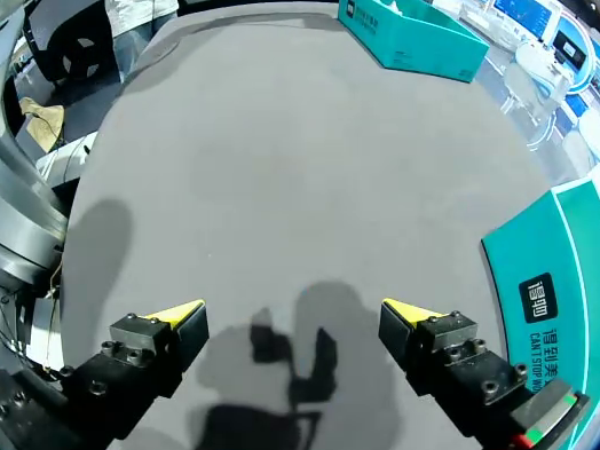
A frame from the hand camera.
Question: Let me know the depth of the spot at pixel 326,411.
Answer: 19.2 centimeters

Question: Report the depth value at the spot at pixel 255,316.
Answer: 23.1 centimeters

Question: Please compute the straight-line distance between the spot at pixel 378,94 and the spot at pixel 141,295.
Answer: 48.8 centimeters

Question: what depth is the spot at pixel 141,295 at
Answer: 22.7 centimeters

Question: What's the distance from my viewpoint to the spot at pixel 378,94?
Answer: 38.7 centimeters

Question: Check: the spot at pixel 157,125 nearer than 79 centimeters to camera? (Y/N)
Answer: Y

